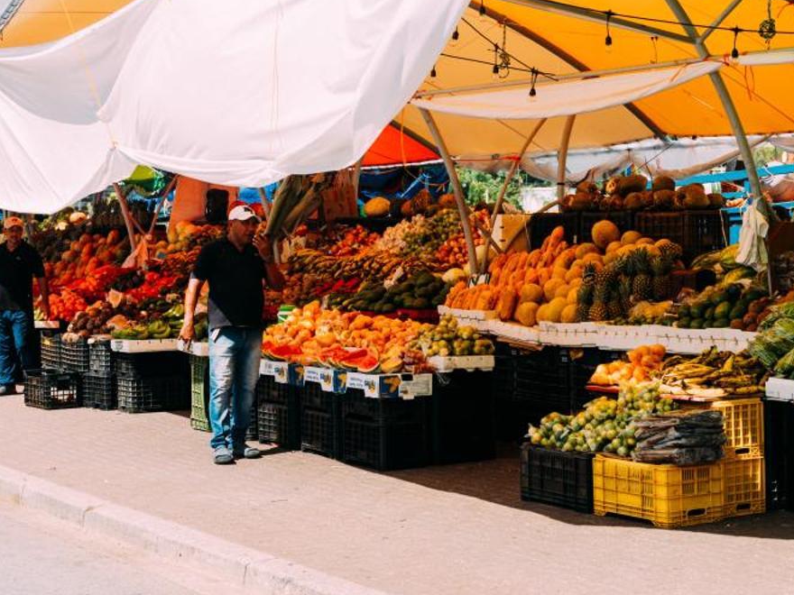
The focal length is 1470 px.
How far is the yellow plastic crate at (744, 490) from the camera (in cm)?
952.3
